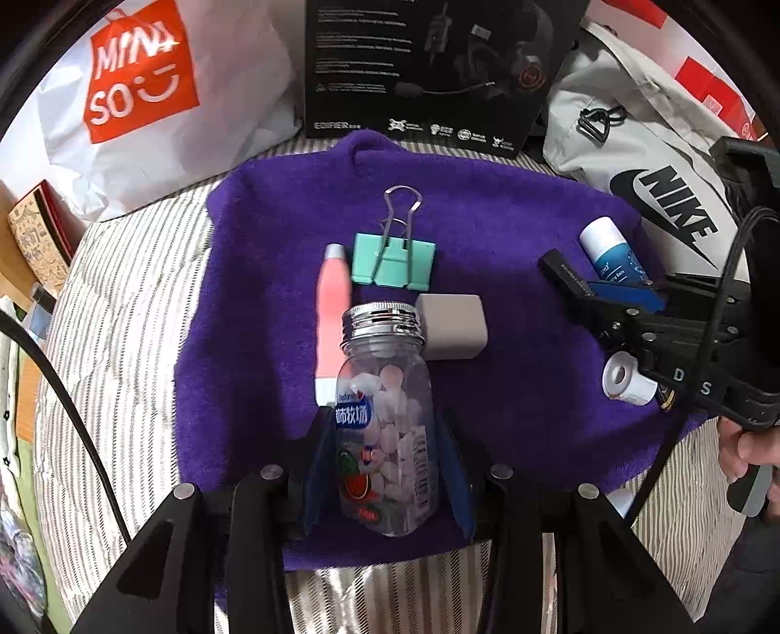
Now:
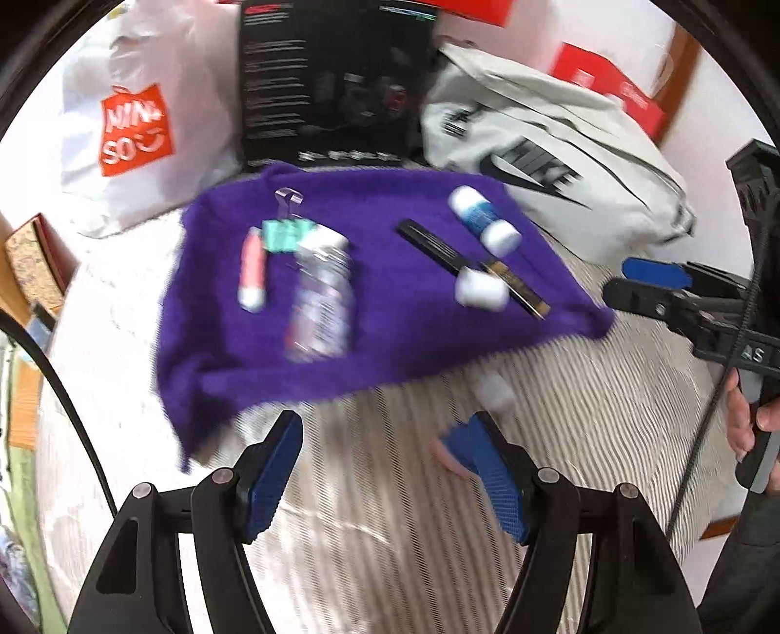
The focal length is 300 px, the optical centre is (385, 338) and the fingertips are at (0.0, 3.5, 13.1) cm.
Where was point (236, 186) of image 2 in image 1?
[298, 160]
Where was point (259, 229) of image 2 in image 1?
[346, 249]
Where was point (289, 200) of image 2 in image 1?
[400, 202]
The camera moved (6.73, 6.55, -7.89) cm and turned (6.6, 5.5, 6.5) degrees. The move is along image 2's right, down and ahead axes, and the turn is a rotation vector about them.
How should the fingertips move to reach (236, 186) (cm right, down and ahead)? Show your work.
Same point in image 1: (298, 160)
Lens distortion: too large to triangulate
Estimated depth ≈ 23.9 cm
Right of the camera ≈ -14.6 cm
Down from the camera ≈ -14.9 cm
From the fingertips = (right, down, depth) − fingertips = (-14.6, -14.9, 23.9) − (0.0, 3.5, 13.1) = (-14.6, -18.4, 10.8) cm
Would closing now pinch that exact spot? no
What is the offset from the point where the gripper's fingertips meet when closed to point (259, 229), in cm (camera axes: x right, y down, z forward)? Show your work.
Same point in image 1: (346, 249)
Lens distortion: too large to triangulate
Estimated depth ≈ 24.5 cm
Right of the camera ≈ -11.6 cm
Down from the camera ≈ -10.0 cm
From the fingertips = (right, down, depth) − fingertips = (-11.6, -10.0, 24.5) − (0.0, 3.5, 13.1) = (-11.6, -13.5, 11.4) cm
Would closing now pinch that exact spot? no
